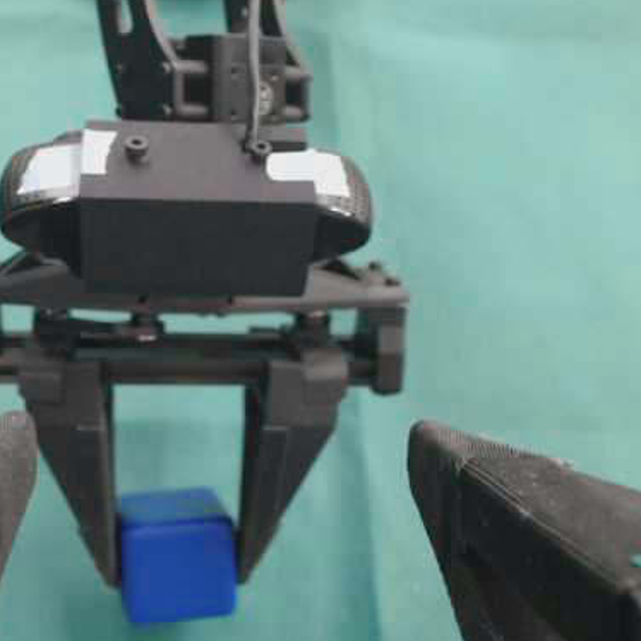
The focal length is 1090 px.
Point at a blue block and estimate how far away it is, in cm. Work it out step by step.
Position in the image: (175, 532)
Edges: (174, 490), (181, 620)
Apparent size = sqrt((181 - 174)^2 + (620 - 490)^2) = 130 px
Physical size ≈ 4.6 cm
Distance from the camera = focal length * physical size / apparent size = 1090 * 4.6 / 130 = 38.6 cm
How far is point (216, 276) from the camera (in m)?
0.258
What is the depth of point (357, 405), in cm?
48.4
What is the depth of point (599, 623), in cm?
10.3
